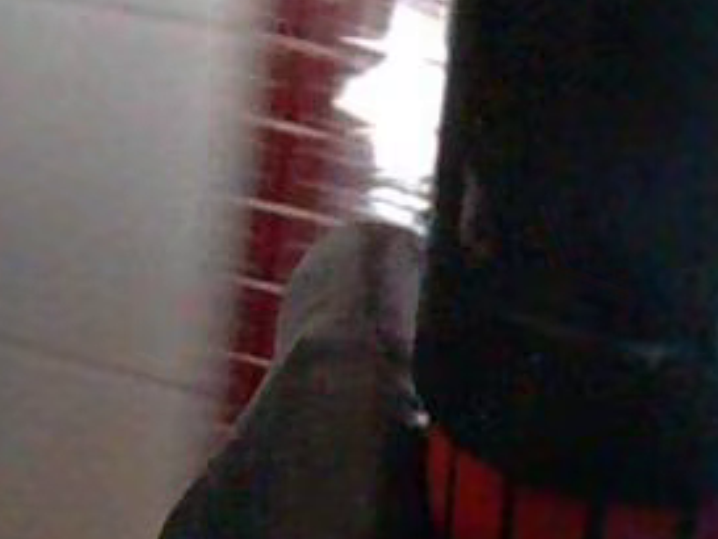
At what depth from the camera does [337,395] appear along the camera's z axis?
0.07m

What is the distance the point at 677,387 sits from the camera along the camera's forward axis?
0.06 metres

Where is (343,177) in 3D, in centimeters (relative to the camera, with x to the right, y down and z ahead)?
(-0.9, -5.7, 66.5)

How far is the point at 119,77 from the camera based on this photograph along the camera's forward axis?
71.0 centimetres

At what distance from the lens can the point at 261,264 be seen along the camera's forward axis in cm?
69.4

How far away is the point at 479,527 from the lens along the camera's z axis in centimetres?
6.1

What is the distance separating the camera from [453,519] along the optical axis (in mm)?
62

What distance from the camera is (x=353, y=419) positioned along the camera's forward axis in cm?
6.6

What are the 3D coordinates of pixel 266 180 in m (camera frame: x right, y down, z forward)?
(-0.057, -0.056, 0.681)

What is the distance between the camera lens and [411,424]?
6.6cm

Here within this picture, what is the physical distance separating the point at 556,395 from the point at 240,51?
0.64 meters

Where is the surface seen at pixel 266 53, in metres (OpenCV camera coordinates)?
(-0.056, -0.132, 0.663)

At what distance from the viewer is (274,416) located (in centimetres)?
6.8
